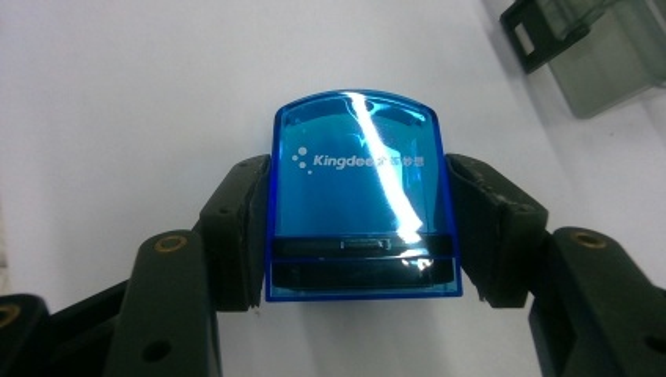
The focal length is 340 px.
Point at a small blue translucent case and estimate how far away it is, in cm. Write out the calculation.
Location: (362, 244)
Endpoints: (357, 90), (363, 297)
Span in pixels = √((363 − 357)² + (297 − 90)²) = 207 px
True span ≈ 5.5 cm
Distance from the camera = focal length × true span ÷ span in pixels = 340 × 5.5 ÷ 207 = 9.0 cm
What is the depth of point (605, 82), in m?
0.119
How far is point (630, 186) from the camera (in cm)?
13.0
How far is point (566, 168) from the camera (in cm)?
12.9
